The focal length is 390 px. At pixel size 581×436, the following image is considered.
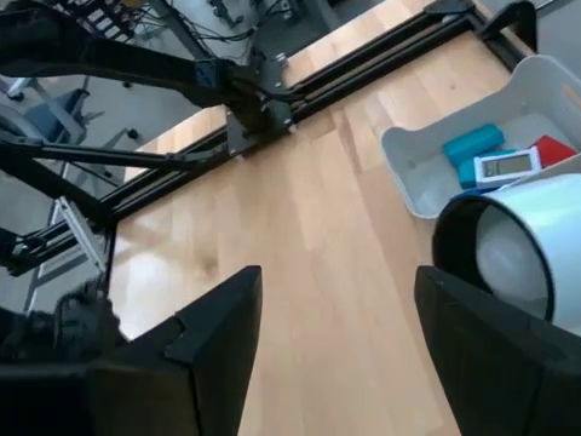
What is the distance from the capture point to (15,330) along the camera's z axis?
1.110ft

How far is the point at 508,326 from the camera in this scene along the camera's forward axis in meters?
0.068

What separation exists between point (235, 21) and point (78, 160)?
7.902 ft

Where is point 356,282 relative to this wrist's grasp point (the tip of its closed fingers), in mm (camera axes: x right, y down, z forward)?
(64, 59, 356)

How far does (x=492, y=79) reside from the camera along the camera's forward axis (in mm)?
514

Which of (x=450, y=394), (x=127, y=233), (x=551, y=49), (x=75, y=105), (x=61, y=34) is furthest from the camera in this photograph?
(x=75, y=105)

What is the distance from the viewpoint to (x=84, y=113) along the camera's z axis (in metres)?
2.386

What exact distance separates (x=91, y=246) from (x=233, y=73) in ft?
1.351

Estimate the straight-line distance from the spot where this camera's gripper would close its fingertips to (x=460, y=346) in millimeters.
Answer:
36

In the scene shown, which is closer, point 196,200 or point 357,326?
point 357,326

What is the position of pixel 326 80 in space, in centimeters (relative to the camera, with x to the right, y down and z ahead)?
(6.1, -23.4, 66.6)

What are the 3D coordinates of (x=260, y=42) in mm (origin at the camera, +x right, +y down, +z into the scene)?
(-156, -936, 2098)

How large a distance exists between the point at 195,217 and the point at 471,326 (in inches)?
24.81

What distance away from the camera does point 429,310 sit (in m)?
0.095

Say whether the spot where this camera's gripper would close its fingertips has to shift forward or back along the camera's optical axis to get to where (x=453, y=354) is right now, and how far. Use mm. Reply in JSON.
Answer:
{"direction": "back", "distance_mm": 25}

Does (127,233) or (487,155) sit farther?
(127,233)

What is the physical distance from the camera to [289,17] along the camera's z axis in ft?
6.756

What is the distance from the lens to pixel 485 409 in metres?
0.072

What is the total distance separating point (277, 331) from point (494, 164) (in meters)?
0.318

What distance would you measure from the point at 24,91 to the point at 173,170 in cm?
228.4

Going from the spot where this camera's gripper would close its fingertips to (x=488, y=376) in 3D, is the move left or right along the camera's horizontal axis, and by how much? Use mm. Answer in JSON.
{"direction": "right", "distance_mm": 21}

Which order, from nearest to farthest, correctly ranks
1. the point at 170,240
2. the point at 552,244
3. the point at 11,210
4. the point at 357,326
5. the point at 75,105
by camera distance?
1. the point at 552,244
2. the point at 357,326
3. the point at 170,240
4. the point at 75,105
5. the point at 11,210

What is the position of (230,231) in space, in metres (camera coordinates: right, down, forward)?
(-0.092, 0.021, 0.615)

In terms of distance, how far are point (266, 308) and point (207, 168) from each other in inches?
12.42

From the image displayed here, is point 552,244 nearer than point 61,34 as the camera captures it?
Yes

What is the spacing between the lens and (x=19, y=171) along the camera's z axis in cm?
65.4

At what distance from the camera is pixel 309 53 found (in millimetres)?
753
